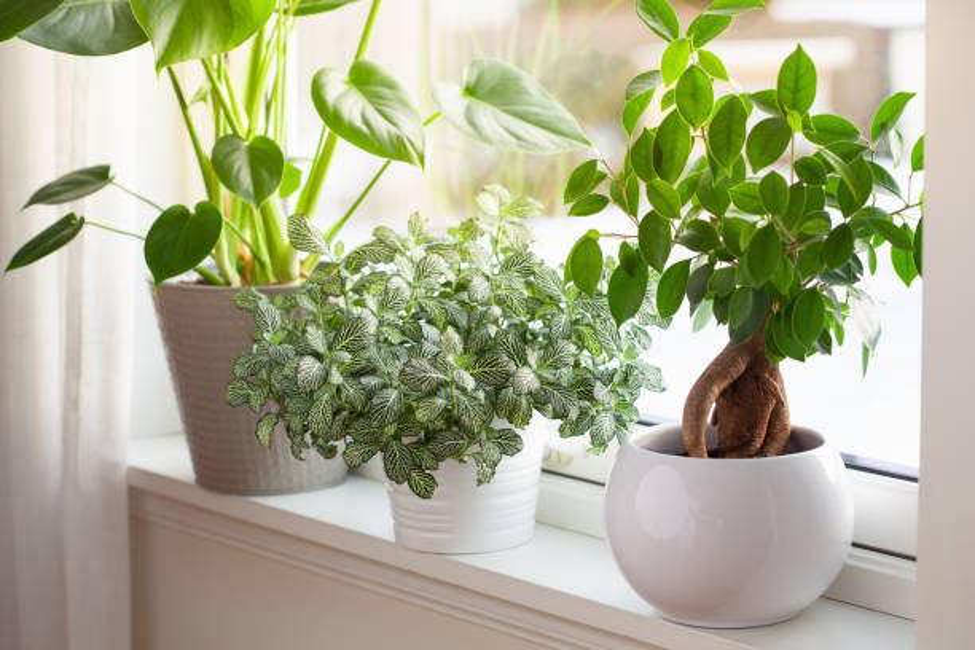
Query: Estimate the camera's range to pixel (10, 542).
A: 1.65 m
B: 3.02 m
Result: A
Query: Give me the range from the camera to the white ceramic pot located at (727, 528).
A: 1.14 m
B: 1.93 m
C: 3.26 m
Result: A
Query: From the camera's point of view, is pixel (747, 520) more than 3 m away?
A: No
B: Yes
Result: A
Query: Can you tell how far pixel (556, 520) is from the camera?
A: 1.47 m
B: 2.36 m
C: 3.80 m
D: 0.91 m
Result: A
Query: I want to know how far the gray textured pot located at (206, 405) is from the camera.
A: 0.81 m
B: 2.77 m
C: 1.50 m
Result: C
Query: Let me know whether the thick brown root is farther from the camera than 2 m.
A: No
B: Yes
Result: A
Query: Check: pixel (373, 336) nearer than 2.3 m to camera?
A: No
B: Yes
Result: B
